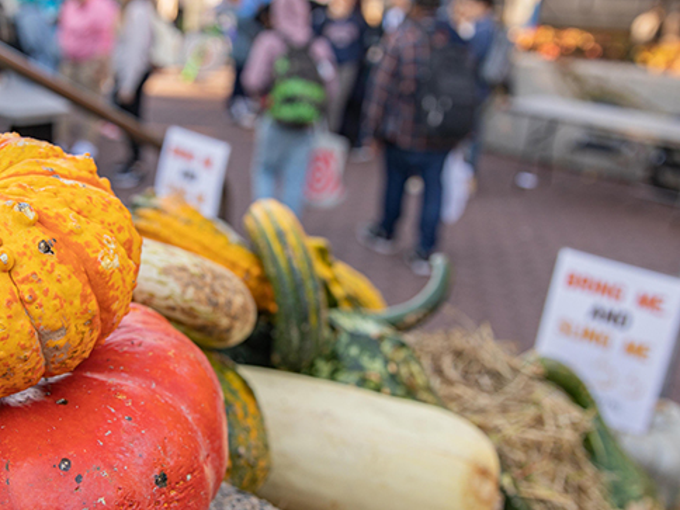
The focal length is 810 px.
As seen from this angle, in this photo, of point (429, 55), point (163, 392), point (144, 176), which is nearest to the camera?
point (163, 392)

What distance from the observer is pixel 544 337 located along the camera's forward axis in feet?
13.3

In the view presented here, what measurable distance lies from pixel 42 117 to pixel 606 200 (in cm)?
817

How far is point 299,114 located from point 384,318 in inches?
181

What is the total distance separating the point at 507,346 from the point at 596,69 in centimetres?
1157

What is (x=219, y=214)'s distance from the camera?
4.10 m

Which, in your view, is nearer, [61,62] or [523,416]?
[523,416]

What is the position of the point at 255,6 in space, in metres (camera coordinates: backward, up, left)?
(-16.09, 4.91, 1.71)

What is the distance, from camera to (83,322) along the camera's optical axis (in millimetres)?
1120

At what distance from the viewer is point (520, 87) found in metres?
15.0

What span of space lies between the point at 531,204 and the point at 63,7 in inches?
267

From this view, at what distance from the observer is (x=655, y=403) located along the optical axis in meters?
3.82

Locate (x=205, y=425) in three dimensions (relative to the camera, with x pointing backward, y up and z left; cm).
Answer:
(-132, -28, 22)

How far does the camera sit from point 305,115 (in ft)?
23.4

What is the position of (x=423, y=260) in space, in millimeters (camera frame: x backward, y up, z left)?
(-7798, -58, -753)

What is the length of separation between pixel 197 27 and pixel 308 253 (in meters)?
21.6

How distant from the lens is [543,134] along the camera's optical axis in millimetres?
13573

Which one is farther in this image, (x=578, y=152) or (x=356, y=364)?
(x=578, y=152)

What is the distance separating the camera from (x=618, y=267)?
383 centimetres

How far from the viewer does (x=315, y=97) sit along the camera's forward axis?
721 centimetres

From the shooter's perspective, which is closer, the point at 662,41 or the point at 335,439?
the point at 335,439

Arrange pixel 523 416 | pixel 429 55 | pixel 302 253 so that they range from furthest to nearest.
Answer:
pixel 429 55 > pixel 523 416 > pixel 302 253

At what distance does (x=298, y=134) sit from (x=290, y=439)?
5.54 m
